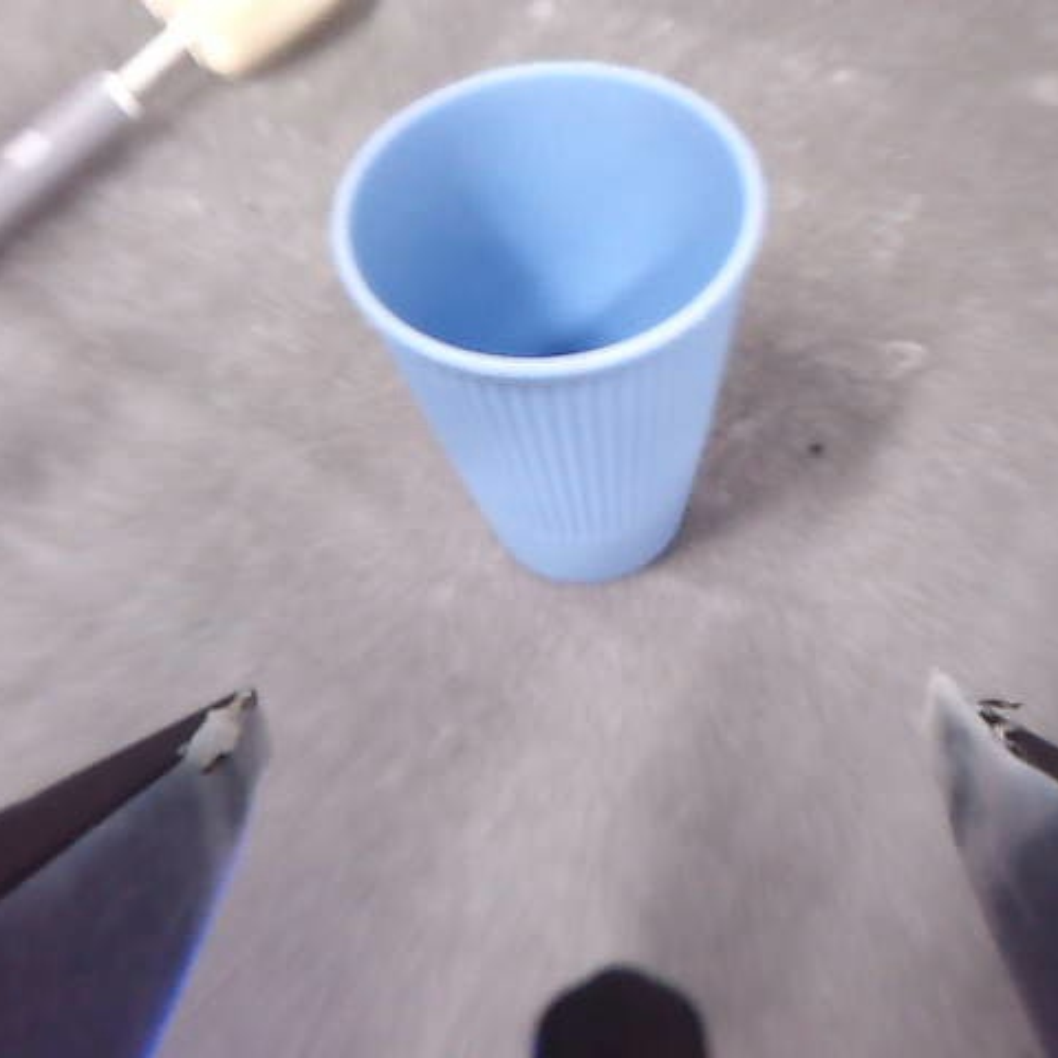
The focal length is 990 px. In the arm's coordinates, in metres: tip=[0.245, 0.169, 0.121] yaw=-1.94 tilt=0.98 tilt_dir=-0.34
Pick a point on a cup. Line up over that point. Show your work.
Cup: at (549, 225)
Going straight down, the gripper lands at: (612, 922)
Offset right in the picture ≈ -0.014 m
Offset up in the picture ≈ 0.134 m
Picture right, in the arm's axes = (cos(yaw), sin(yaw)) = (cos(-1.94), sin(-1.94)) = (-0.361, -0.933)
Picture up, in the arm's axes = (-sin(yaw), cos(yaw)) = (0.933, -0.361)
Move = offset right * picture right + offset up * picture up = -0.014 * (-0.361, -0.933) + 0.134 * (0.933, -0.361) = (0.130, -0.035) m
New position = tip + move = (0.245, 0.169) + (0.130, -0.035) = (0.375, 0.134) m
Length of the move = sqrt(0.130^2 + (-0.035)^2) = 0.135 m
Already lined up (within 0.02 m)? 0.135 >= 0.02, so no
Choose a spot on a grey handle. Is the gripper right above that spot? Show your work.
Grey handle: at (89, 120)
Going straight down, the gripper lands at: (612, 922)
Offset right in the picture ≈ -0.185 m
Offset up in the picture ≈ 0.262 m
Picture right, in the arm's axes = (cos(yaw), sin(yaw)) = (cos(-1.94), sin(-1.94)) = (-0.361, -0.933)
Picture up, in the arm's axes = (-sin(yaw), cos(yaw)) = (0.933, -0.361)
Move = offset right * picture right + offset up * picture up = -0.185 * (-0.361, -0.933) + 0.262 * (0.933, -0.361) = (0.311, 0.078) m
New position = tip + move = (0.245, 0.169) + (0.311, 0.078) = (0.556, 0.247) m
Length of the move = sqrt(0.311^2 + 0.078^2) = 0.321 m
Lined up (within 0.02 m)? 0.321 >= 0.02, so no
